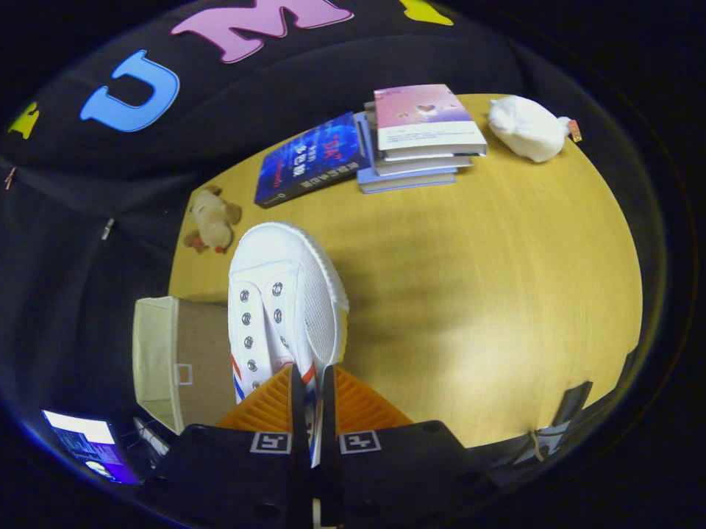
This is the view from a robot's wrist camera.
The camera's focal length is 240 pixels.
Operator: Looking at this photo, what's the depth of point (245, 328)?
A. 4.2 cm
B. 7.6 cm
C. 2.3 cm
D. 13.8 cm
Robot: D
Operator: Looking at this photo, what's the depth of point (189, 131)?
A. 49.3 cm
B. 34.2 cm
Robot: A
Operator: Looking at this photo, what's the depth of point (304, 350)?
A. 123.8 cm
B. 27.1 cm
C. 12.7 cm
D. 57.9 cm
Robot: C
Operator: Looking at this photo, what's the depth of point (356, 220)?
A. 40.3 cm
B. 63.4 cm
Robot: A
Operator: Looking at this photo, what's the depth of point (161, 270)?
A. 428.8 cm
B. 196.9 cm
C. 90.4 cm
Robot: C
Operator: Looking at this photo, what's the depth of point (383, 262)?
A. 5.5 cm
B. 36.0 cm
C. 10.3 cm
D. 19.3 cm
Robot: B
